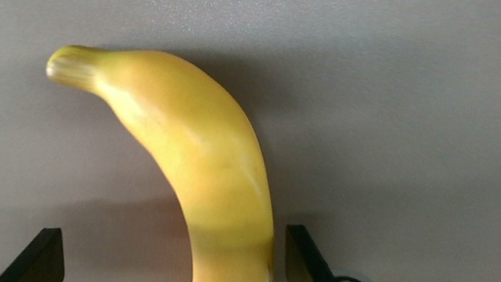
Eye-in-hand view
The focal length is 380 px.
<question>Does the banana near column 207, row 157 appear on the left or right relative to the tool tip?</question>
<answer>Right</answer>
<question>in gripper frame, up/down to the banana near column 207, row 157, in cm?</question>
<answer>Up 4.2 cm</answer>
